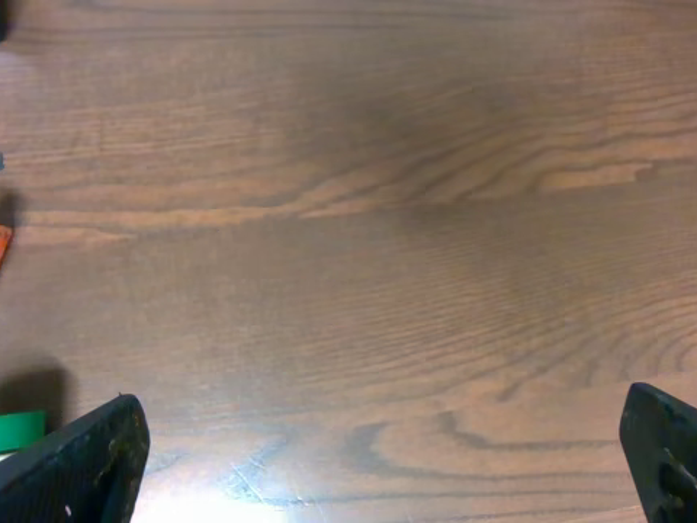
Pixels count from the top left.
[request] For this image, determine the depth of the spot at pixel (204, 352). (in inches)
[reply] 15.4in
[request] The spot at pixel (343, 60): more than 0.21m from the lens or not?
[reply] yes
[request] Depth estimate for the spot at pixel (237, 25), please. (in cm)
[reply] 46.3cm
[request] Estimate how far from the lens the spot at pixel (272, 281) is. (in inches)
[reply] 16.0in
